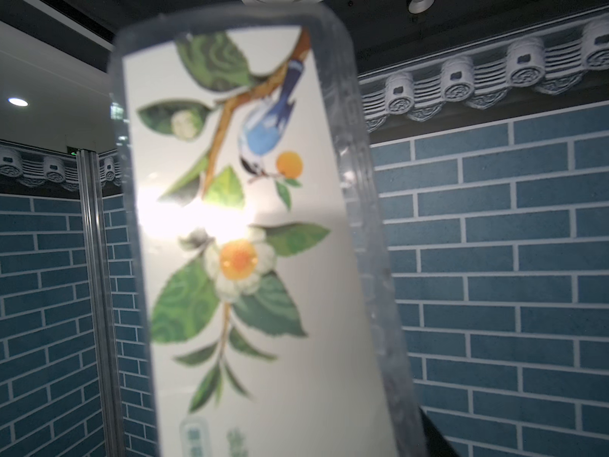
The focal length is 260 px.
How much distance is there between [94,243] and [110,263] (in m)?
0.062

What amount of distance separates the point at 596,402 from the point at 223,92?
0.552 m

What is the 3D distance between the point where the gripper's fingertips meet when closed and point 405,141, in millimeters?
401

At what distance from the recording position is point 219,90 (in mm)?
67

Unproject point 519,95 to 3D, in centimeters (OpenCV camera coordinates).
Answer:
(29.3, -16.9, 36.1)

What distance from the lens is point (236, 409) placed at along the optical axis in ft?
0.211

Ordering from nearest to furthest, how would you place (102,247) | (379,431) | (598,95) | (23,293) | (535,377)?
(379,431) < (598,95) < (535,377) < (23,293) < (102,247)

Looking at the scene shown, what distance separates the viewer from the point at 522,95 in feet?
1.179

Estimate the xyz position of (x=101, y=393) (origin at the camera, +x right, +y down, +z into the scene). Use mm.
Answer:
(-554, 420, 677)

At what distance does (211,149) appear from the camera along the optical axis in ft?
0.218

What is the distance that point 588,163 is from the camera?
0.337 metres

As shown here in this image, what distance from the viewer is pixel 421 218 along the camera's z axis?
407 mm

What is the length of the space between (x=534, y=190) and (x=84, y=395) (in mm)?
1035

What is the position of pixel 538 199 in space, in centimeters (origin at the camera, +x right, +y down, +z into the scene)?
(31.9, -3.7, 35.5)

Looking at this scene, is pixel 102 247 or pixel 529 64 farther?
pixel 102 247

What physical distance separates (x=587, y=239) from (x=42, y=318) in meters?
1.029

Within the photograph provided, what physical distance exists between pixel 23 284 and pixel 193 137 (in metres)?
0.788

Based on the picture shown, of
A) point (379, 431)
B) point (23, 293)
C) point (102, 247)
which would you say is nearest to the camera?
point (379, 431)

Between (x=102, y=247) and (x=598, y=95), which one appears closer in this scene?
(x=598, y=95)

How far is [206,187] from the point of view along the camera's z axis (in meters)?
0.067

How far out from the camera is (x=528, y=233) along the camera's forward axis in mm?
359

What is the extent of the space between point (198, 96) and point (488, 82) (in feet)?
1.468

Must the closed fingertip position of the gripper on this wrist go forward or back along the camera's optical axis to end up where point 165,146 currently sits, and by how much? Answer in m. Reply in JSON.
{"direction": "back", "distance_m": 0.024}

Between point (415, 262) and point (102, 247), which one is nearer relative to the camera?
point (415, 262)

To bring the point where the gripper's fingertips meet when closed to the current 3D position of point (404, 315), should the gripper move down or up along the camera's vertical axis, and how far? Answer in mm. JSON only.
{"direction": "down", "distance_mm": 81}

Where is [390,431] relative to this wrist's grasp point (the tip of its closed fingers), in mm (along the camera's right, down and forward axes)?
(23, -7, -30)

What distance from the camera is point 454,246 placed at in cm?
39.2
